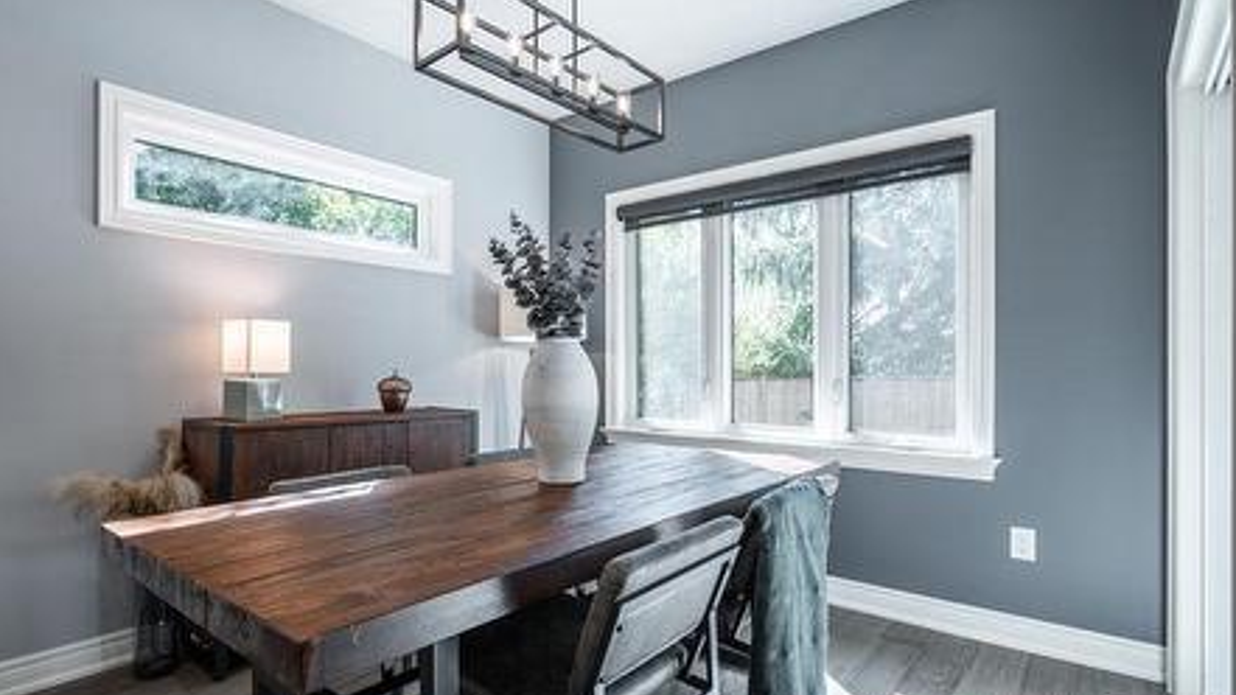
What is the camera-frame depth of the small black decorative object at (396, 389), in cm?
293.4
